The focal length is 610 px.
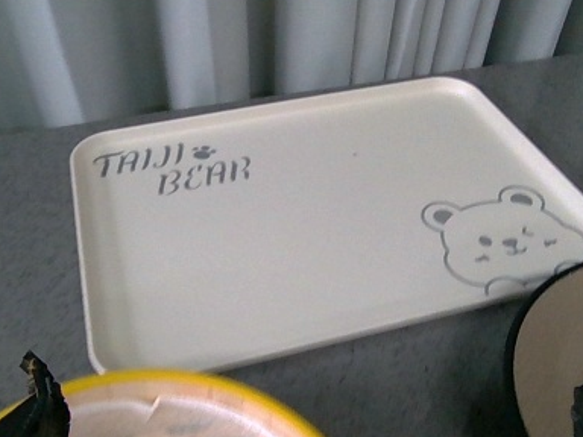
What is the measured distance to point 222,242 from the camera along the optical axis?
18.56 inches

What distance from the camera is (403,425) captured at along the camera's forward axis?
0.35m

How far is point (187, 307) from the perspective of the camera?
41.6 cm

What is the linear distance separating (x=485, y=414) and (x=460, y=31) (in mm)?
442

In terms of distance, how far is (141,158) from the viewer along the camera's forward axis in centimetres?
56.3

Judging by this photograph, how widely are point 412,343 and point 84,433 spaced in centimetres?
21.2

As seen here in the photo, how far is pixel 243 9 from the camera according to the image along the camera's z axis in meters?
0.59

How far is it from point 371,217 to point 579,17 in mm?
429

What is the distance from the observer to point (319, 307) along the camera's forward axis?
41.9 cm

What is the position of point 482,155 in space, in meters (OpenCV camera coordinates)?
(0.173, -0.056, 0.569)

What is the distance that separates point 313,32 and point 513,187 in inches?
9.70

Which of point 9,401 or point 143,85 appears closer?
point 9,401

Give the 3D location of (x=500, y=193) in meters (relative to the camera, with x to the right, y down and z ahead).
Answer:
(0.176, -0.020, 0.525)

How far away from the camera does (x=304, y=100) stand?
62.5 cm

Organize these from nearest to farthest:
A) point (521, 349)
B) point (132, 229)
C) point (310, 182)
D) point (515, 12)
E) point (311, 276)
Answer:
point (521, 349) → point (311, 276) → point (132, 229) → point (310, 182) → point (515, 12)

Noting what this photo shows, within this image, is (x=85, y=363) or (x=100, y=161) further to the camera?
(x=100, y=161)

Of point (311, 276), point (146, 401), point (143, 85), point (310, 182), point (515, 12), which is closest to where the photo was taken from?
point (146, 401)

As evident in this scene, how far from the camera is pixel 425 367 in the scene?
1.253 ft

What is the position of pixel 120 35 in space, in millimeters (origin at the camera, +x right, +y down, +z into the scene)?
(-160, -170, 575)

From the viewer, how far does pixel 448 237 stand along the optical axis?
1.576 ft

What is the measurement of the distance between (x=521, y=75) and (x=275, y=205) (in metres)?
0.35

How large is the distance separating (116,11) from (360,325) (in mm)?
366

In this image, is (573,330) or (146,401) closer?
(146,401)
